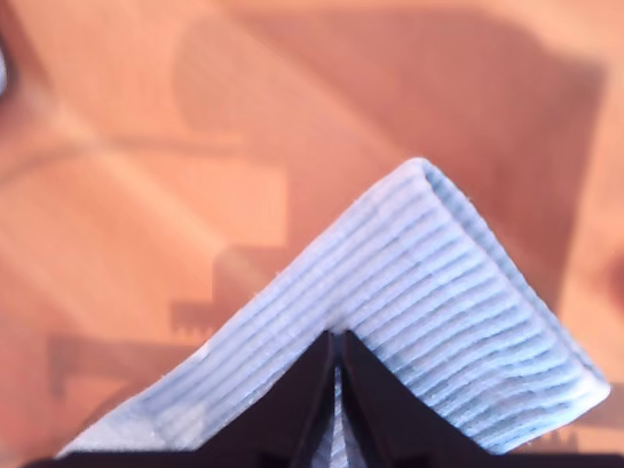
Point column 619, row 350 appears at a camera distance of 11.8 centimetres.
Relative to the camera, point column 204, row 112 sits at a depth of 13.5 centimetres.
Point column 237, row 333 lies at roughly 13.5 centimetres from the camera.
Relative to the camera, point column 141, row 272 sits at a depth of 14.3 centimetres.
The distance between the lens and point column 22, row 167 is 14.8 centimetres.
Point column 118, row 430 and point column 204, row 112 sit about 9.0 centimetres from each other.
